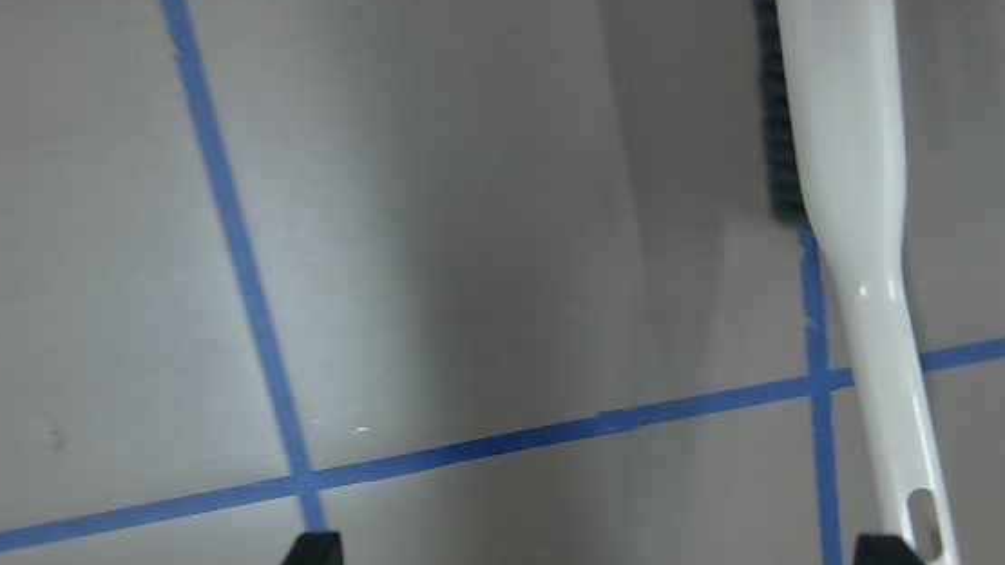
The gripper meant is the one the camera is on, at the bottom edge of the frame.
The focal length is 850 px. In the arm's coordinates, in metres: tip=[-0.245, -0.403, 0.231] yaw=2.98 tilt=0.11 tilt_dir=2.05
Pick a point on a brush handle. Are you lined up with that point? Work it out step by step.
Brush handle: at (866, 281)
Spot straight below the gripper: (541, 295)
Offset right in the image: about 0.117 m
Offset up in the image: about 0.015 m
Image right, in the arm's axes = (cos(yaw), sin(yaw)) = (cos(2.98), sin(2.98)) = (-0.987, 0.161)
Image up, in the arm's axes = (-sin(yaw), cos(yaw)) = (-0.161, -0.987)
Move = offset right * image right + offset up * image up = 0.117 * (-0.987, 0.161) + 0.015 * (-0.161, -0.987) = (-0.118, 0.004) m
Goal = tip + move = (-0.245, -0.403) + (-0.118, 0.004) = (-0.363, -0.399) m
Distance to move = sqrt((-0.118)^2 + 0.004^2) = 0.118 m
Lined up (within 0.02 m)? 0.118 >= 0.02, so no
